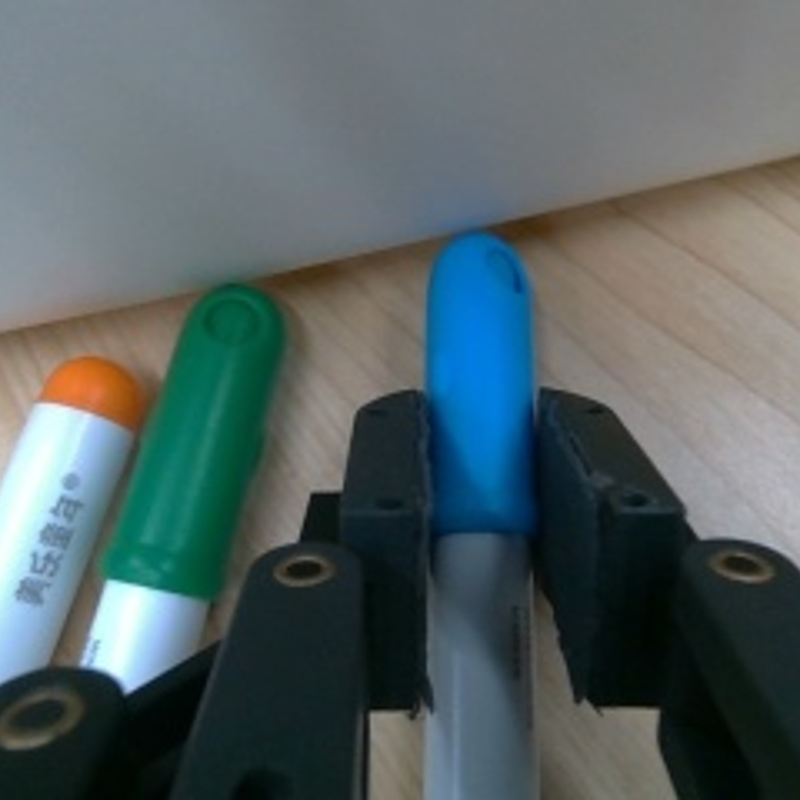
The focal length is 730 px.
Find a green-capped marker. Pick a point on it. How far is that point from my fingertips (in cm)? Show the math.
Where the fingertips would meet: at (475, 442), depth ~ 11.2 cm
Green-capped marker: at (205, 441), depth ~ 10.2 cm
Forward = object depth - fingertip depth = 10.2 - 11.2 = -1.0 cm
Right of the fingertips ~ -3.9 cm
Down from the fingertips ~ -0.1 cm
Total distance = sqrt(forward**2 + right**2 + down**2) = sqrt((-1.0)**2 + (-3.9)**2 + (-0.1)**2) = 4.0 cm
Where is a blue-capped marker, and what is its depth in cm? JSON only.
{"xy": [481, 385], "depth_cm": 9.1}
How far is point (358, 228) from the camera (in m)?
0.11
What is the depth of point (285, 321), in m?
0.11
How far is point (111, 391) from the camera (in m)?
0.11
